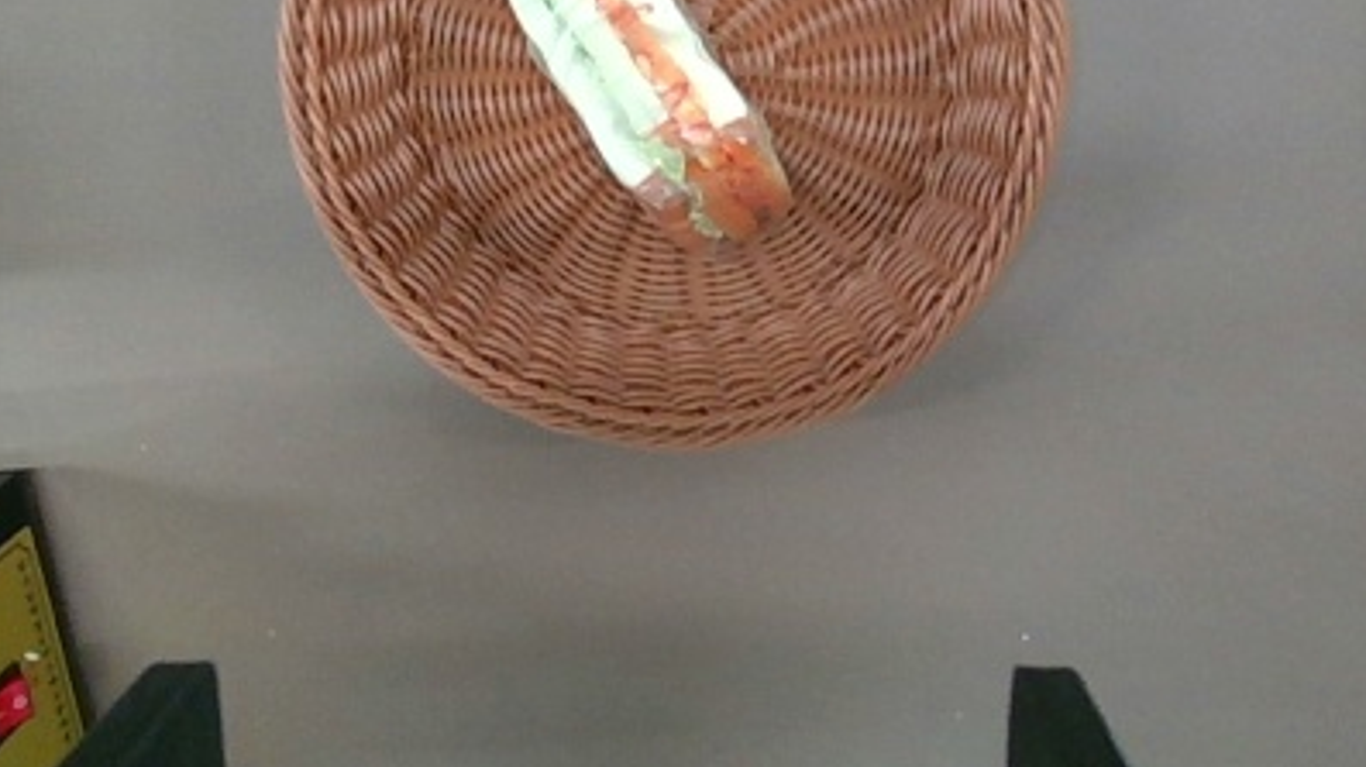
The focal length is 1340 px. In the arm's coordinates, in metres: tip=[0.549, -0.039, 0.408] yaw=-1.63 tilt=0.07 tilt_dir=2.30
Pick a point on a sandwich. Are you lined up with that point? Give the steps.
Sandwich: at (645, 63)
Spot straight below the gripper: (728, 215)
Gap right in the picture ≈ -0.027 m
Gap up in the picture ≈ 0.054 m
Picture right, in the arm's axes = (cos(yaw), sin(yaw)) = (cos(-1.63), sin(-1.63)) = (-0.059, -0.998)
Picture up, in the arm's axes = (-sin(yaw), cos(yaw)) = (0.998, -0.059)
Move = gap right × picture right + gap up × picture up = -0.027 × (-0.059, -0.998) + 0.054 × (0.998, -0.059) = (0.055, 0.024) m
New position = tip + move = (0.549, -0.039) + (0.055, 0.024) = (0.604, -0.015) m
Distance to move = √(0.055² + 0.024²) = 0.060 m
Lined up (within 0.02 m)? 0.060 ≥ 0.02, so no
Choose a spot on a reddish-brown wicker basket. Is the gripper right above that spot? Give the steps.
Reddish-brown wicker basket: at (892, 118)
Spot straight below the gripper: (728, 215)
Gap right in the picture ≈ 0.064 m
Gap up in the picture ≈ 0.026 m
Picture right, in the arm's axes = (cos(yaw), sin(yaw)) = (cos(-1.63), sin(-1.63)) = (-0.059, -0.998)
Picture up, in the arm's axes = (-sin(yaw), cos(yaw)) = (0.998, -0.059)
Move = gap right × picture right + gap up × picture up = 0.064 × (-0.059, -0.998) + 0.026 × (0.998, -0.059) = (0.022, -0.065) m
New position = tip + move = (0.549, -0.039) + (0.022, -0.065) = (0.571, -0.104) m
Distance to move = √(0.022² + (-0.065)²) = 0.069 m
Lined up (within 0.02 m)? 0.069 ≥ 0.02, so no
